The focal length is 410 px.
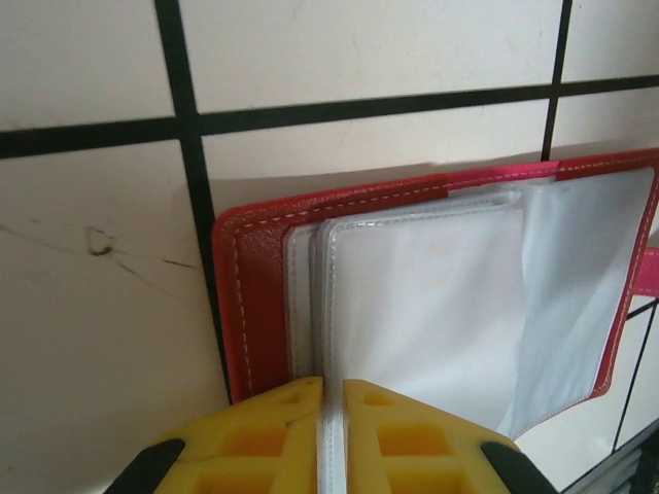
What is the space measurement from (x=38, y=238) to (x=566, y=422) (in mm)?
216

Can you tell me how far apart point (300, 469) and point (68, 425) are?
0.166 ft

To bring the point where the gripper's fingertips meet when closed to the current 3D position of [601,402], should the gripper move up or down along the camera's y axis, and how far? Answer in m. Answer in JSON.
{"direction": "down", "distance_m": 0.042}

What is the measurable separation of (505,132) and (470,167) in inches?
0.57

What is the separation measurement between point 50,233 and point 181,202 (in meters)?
0.021

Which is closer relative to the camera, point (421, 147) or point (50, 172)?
point (50, 172)

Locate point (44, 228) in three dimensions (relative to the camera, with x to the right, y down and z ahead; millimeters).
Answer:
(-46, -3, 65)

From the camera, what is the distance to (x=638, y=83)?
0.427ft

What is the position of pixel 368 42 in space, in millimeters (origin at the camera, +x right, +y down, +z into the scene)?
(8, -42, 82)

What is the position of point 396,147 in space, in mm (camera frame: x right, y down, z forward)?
(16, -23, 93)

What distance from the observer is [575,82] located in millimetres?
115

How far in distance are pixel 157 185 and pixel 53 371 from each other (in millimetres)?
39

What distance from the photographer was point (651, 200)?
14.2cm

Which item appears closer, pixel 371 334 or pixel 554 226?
pixel 371 334

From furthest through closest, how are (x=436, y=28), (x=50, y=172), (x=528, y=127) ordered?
(x=528, y=127), (x=436, y=28), (x=50, y=172)

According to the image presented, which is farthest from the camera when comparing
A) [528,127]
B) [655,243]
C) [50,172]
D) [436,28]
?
[655,243]

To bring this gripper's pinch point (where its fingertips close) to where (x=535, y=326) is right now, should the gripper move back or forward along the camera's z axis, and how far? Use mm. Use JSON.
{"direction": "forward", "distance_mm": 37}

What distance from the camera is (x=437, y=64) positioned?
0.299 feet

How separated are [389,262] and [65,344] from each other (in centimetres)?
6.5

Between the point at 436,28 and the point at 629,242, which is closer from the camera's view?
the point at 436,28

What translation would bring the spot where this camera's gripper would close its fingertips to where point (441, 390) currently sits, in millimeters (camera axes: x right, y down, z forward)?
(29, 4, 17)

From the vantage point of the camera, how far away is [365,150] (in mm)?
89

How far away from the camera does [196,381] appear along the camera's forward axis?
0.287ft

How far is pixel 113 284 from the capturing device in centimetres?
7.3

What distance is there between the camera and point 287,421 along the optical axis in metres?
0.070

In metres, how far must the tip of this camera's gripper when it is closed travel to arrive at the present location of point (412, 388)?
0.023

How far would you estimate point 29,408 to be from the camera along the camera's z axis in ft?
0.239
